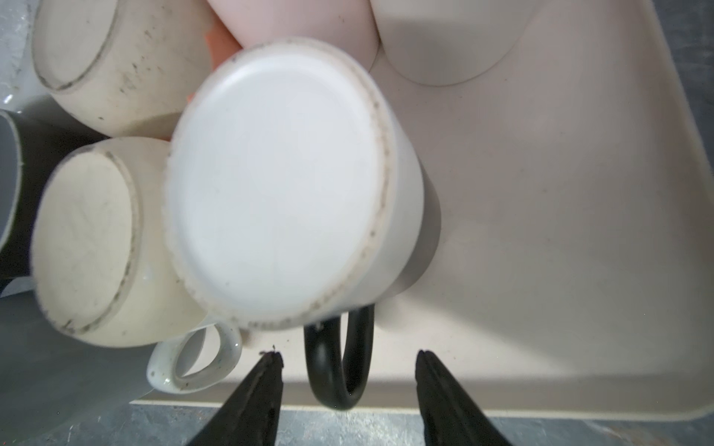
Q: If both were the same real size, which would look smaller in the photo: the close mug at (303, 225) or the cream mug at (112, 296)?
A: the cream mug
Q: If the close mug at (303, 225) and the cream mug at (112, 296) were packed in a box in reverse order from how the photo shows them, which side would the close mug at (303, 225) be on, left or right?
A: left
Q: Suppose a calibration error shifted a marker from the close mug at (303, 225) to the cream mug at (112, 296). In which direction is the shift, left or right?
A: left
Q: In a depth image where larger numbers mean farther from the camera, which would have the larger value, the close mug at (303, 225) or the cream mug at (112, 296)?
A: the cream mug
